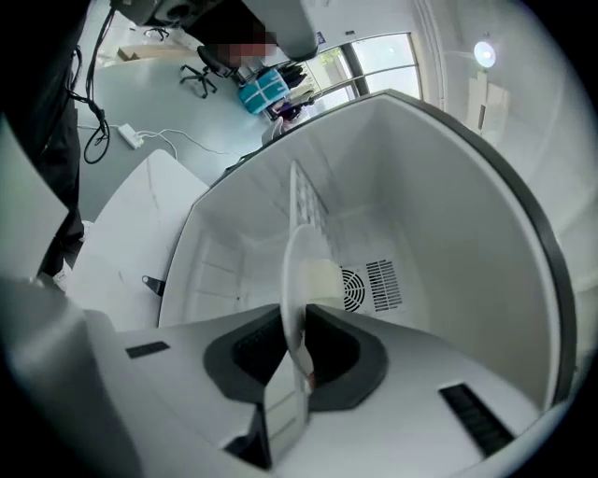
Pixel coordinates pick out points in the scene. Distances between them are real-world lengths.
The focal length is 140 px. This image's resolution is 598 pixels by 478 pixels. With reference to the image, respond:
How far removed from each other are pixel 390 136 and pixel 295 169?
0.139m

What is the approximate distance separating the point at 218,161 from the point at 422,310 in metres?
2.013

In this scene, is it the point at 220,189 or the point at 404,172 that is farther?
the point at 220,189

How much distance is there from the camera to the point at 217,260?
316 mm

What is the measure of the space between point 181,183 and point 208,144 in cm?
166.0

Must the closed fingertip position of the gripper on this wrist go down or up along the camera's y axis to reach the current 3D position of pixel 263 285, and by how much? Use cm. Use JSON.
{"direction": "down", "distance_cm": 6.5}

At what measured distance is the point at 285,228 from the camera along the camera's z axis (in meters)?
0.351

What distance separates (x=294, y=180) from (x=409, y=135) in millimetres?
147

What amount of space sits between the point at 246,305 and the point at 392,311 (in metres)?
0.311

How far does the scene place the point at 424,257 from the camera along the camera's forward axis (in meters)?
0.165

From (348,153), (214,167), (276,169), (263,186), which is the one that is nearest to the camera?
(348,153)

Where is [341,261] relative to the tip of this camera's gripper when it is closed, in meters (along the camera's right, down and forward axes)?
(0.086, -0.005, 0.150)

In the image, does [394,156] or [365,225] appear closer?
[394,156]

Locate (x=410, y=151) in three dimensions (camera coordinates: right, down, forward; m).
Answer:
(0.130, -0.099, 0.124)

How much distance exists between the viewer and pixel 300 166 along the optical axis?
0.695ft

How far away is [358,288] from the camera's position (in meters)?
0.221

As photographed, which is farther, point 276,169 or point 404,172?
point 276,169

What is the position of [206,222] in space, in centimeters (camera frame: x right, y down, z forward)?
(-23.1, -3.4, 31.2)

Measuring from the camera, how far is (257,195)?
0.870 feet

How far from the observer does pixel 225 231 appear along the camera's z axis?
34.8 centimetres

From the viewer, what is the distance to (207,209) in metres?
0.293

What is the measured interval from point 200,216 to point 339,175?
32.5cm

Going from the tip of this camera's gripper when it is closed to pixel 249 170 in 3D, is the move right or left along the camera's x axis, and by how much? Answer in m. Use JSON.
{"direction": "left", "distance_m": 0.077}

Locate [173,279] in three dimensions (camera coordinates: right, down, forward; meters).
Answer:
(-0.246, 0.085, 0.214)

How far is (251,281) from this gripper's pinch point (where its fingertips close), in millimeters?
271

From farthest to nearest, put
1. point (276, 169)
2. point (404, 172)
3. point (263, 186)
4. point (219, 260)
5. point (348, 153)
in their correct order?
point (219, 260)
point (263, 186)
point (276, 169)
point (348, 153)
point (404, 172)

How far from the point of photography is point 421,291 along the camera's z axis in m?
0.169
